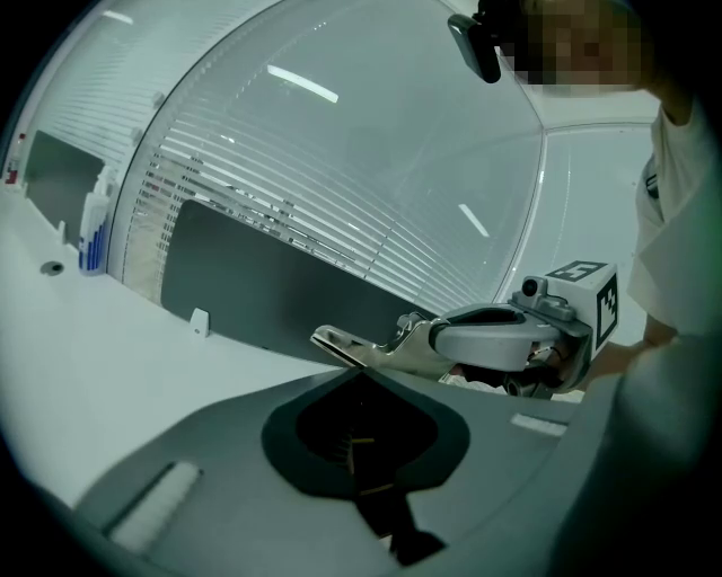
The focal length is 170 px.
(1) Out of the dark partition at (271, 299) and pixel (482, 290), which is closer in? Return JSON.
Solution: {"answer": "dark partition at (271, 299)"}
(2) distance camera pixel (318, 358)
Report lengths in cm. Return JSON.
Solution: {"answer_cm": 38.5}
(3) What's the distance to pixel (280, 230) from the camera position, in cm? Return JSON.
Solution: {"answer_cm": 30.1}
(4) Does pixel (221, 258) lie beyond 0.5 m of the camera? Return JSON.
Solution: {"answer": false}
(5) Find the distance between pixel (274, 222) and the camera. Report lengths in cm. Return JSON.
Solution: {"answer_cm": 29.4}
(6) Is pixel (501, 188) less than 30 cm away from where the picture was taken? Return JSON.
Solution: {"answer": false}
